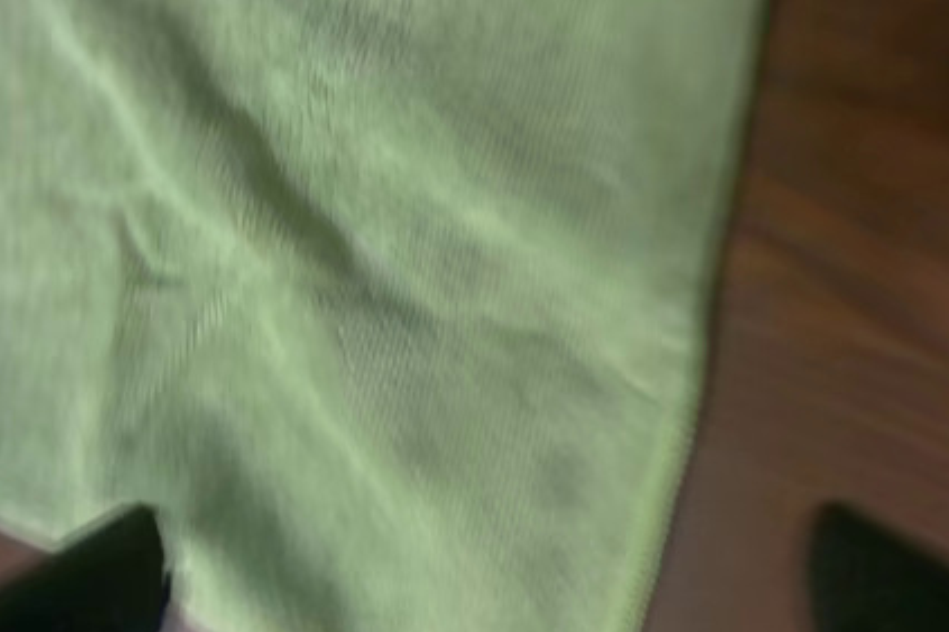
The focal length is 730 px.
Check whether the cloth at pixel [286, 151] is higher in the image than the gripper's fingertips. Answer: Yes.
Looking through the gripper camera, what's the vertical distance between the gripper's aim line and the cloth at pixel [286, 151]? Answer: 2.0cm up in the tool frame.
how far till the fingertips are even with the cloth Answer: Around 13.8cm to go.
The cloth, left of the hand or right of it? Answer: Confirmed: left.
